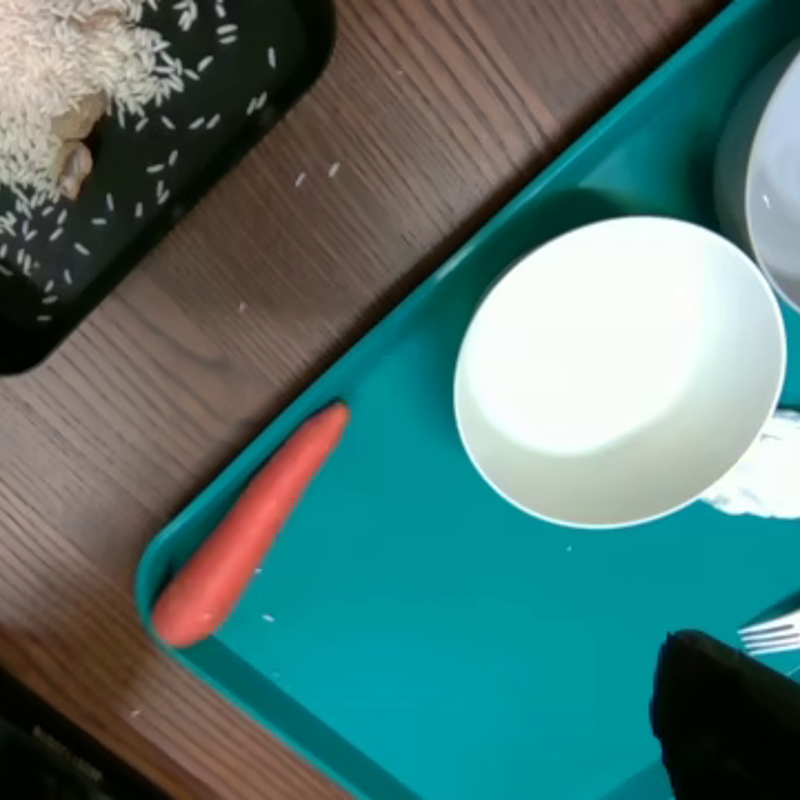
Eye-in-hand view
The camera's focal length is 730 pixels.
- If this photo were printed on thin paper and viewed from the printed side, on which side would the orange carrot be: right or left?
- left
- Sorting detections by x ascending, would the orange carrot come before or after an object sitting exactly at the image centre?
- before
